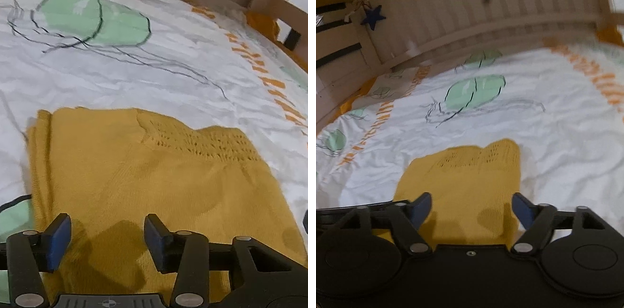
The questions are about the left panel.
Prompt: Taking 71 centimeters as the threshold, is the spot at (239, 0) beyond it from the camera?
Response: Yes

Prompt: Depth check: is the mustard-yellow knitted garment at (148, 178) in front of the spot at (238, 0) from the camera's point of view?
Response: Yes

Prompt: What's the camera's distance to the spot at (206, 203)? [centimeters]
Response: I'd estimate 18.9 centimeters.

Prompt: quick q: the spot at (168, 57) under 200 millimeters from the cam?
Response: No

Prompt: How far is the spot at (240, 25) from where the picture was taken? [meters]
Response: 0.940 meters or so.

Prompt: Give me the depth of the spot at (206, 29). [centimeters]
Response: 65.3 centimeters or so.

